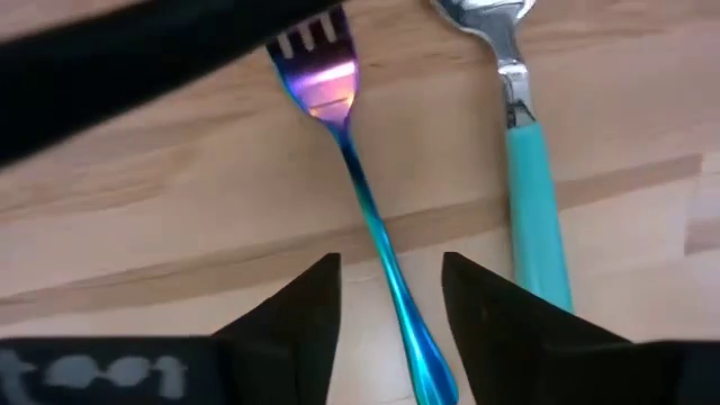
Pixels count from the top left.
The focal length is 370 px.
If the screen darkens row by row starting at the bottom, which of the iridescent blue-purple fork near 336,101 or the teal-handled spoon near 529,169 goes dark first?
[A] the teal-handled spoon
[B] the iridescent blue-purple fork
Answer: [A]
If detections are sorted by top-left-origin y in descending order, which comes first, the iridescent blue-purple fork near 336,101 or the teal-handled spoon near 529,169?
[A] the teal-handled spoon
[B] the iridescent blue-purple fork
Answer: [A]
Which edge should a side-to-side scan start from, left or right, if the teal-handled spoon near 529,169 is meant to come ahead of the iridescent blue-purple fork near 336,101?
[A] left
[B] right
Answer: [B]
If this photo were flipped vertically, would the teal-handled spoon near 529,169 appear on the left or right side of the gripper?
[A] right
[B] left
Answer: [A]
